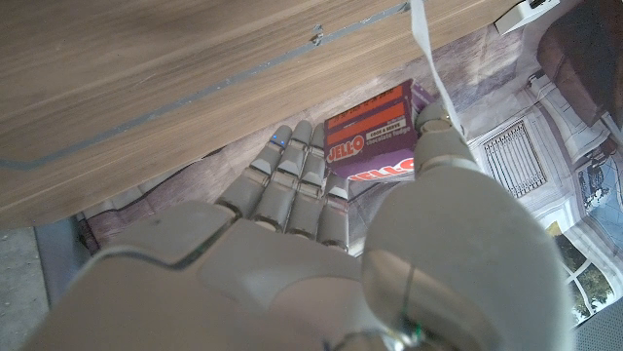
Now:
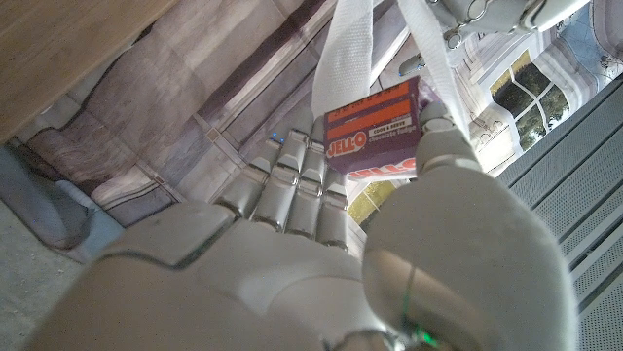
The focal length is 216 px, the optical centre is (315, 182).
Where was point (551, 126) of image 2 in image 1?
[595, 308]
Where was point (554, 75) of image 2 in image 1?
[590, 252]
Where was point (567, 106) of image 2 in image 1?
[610, 290]
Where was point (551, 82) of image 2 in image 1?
[587, 260]
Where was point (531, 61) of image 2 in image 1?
[561, 233]
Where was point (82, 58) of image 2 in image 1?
[161, 168]
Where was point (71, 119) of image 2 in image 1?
[131, 203]
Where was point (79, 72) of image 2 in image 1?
[154, 175]
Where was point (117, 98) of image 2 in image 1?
[173, 195]
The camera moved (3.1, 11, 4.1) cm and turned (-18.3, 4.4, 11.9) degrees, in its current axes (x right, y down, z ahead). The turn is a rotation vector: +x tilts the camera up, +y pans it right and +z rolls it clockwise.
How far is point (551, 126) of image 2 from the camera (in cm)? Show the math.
In image 1: (595, 308)
Lens distortion: small, but non-square pixels can throw off triangulation
Depth ≈ 67.1 cm
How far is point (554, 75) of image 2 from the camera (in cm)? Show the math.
In image 1: (590, 252)
Lens distortion: small, but non-square pixels can throw off triangulation
Depth ≈ 64.8 cm
